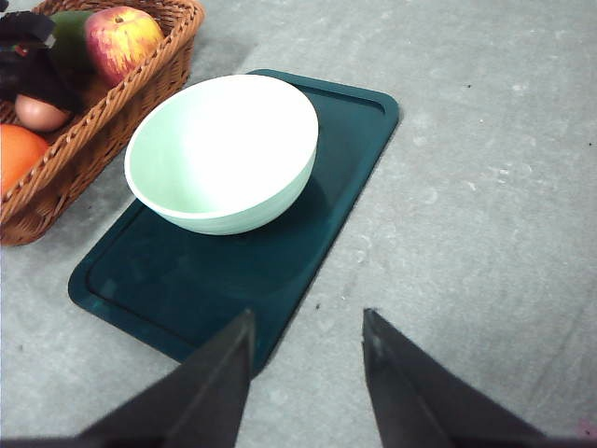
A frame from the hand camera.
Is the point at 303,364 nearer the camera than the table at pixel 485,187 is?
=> Yes.
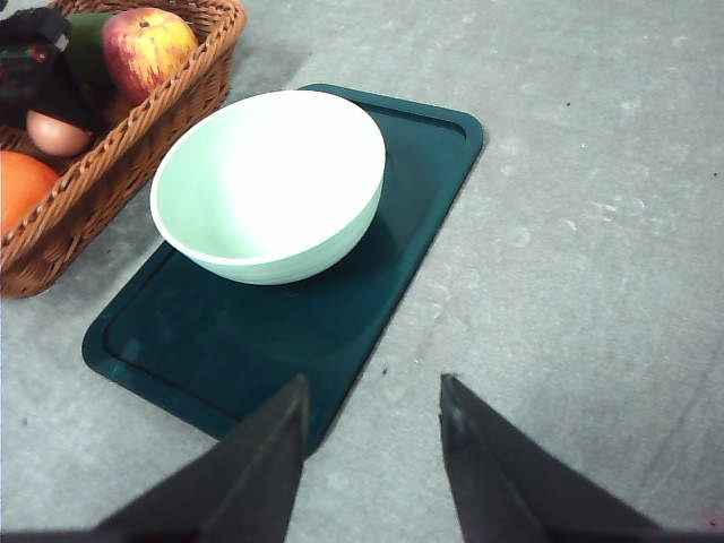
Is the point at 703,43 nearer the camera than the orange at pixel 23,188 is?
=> No.
